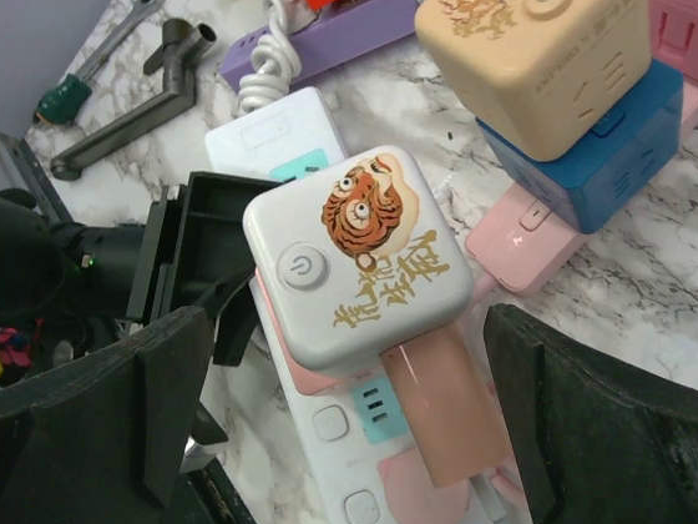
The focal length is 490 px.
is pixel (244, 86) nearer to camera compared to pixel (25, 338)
Yep
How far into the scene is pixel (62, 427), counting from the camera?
8.0 cm
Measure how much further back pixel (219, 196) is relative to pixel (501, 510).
4.6 cm
